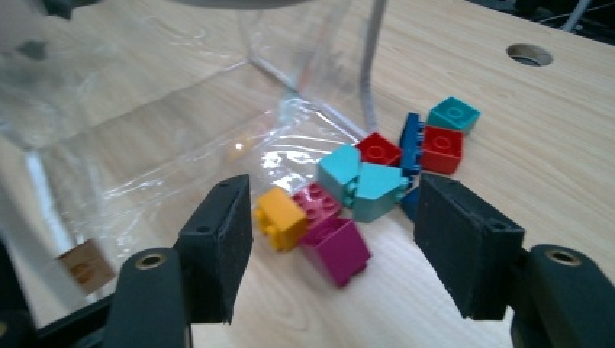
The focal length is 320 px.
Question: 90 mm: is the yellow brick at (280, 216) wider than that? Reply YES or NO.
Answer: NO

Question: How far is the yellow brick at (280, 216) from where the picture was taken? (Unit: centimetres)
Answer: 20 cm

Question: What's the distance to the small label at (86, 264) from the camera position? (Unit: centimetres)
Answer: 17 cm

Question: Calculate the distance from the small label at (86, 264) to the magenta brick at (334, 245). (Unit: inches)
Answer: 6 in

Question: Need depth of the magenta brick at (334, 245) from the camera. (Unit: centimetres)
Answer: 20 cm

